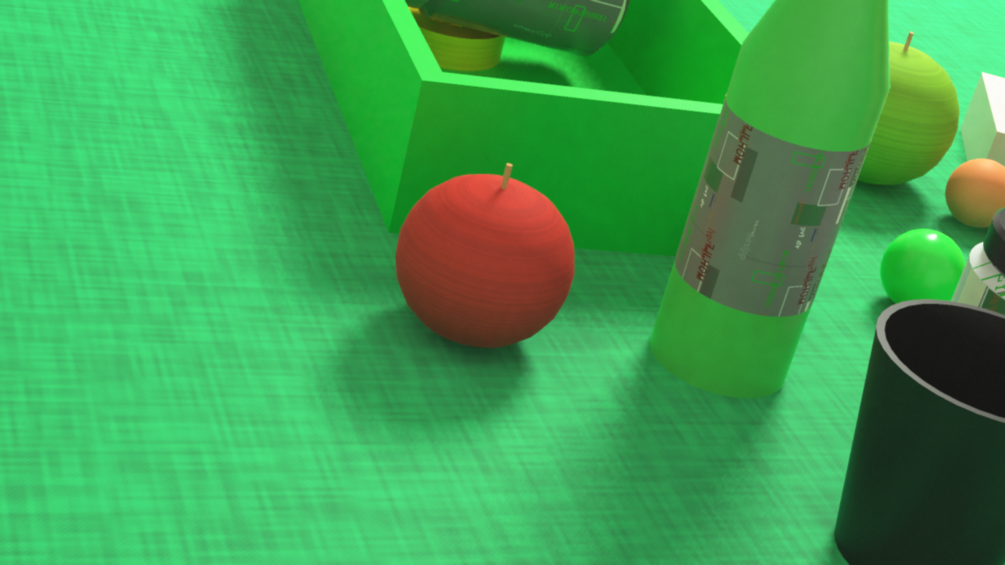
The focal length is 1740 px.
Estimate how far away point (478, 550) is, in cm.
59.0
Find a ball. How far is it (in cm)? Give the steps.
Pixel: (976, 191)
Endpoints: (975, 159), (975, 227)
Apparent size = 227 - 159 = 68 px
True size: about 3.6 cm
Depth = focal length * true size / apparent size = 1740 * 3.6 / 68 = 92.1 cm
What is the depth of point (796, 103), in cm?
65.9
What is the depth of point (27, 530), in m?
0.547
